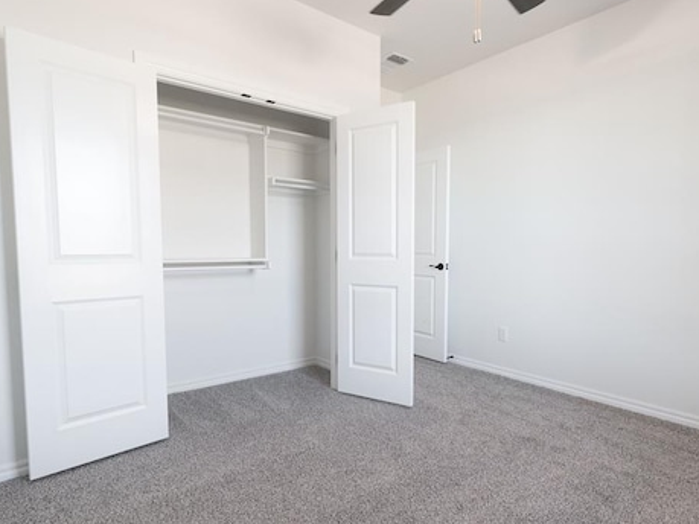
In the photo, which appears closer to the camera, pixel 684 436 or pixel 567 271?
pixel 684 436

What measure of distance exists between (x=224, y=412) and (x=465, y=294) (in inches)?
93.3

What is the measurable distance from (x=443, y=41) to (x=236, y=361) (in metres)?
3.22

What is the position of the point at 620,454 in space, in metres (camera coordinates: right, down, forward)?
(1.52, 1.08, 2.14)

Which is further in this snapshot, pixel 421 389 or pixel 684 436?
pixel 421 389

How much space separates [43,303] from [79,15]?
4.95 feet

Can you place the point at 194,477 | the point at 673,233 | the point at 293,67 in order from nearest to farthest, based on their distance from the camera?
the point at 194,477, the point at 673,233, the point at 293,67

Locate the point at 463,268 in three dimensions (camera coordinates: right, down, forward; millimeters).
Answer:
(1129, 74, 3937)

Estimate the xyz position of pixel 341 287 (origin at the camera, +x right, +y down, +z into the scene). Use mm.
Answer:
(-46, 201, 3191)

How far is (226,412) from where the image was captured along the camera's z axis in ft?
9.43

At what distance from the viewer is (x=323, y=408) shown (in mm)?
2893

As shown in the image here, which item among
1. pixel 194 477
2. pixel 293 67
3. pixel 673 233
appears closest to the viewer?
pixel 194 477

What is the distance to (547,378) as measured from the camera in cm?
325

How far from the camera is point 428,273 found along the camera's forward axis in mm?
4197

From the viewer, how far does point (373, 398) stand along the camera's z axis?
306 cm

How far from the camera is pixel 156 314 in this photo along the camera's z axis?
2.41 meters

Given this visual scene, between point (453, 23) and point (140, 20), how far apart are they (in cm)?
216

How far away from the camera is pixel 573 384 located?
121 inches

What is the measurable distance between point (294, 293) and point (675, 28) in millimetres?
3425

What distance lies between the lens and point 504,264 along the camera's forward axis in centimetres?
358

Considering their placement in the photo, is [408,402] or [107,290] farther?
[408,402]

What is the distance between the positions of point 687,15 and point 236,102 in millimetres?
3214

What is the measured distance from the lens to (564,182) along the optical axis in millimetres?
3150
